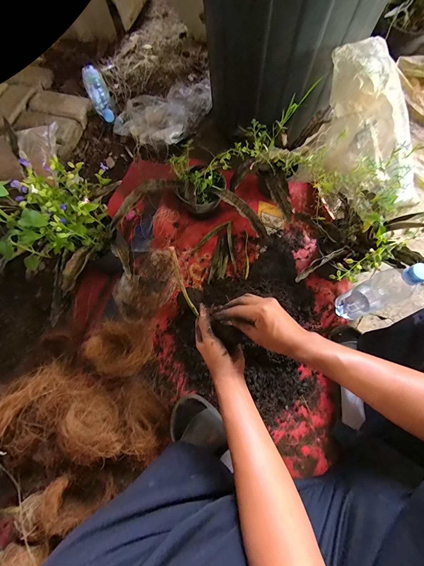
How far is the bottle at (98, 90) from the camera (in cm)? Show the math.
Edges: (86, 65), (112, 124)
Physical size ≈ 22.1 cm
Apparent size = √((112 − 86)² + (124 − 65)²) = 64 px
Focal length ≈ 250 px
Distance from the camera = focal length × physical size ÷ apparent size = 250 × 22.1 ÷ 64 = 86.3 cm
